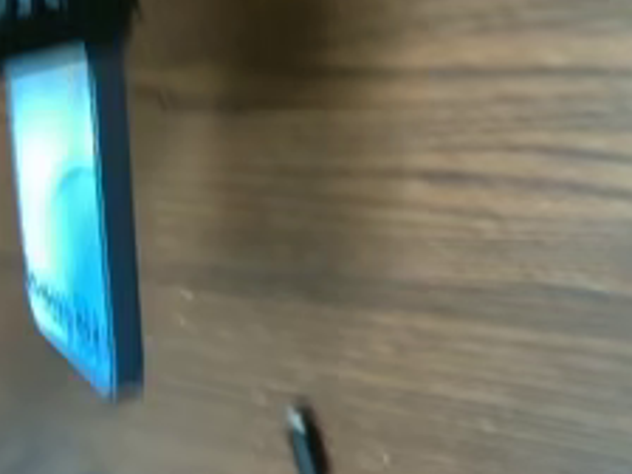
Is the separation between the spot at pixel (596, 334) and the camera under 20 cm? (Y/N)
N

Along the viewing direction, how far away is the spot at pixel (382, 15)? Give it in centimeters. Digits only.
27.8

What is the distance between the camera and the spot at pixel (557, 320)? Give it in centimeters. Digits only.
25.7

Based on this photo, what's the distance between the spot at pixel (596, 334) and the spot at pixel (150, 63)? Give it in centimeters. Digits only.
19.0

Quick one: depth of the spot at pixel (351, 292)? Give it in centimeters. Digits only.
30.2

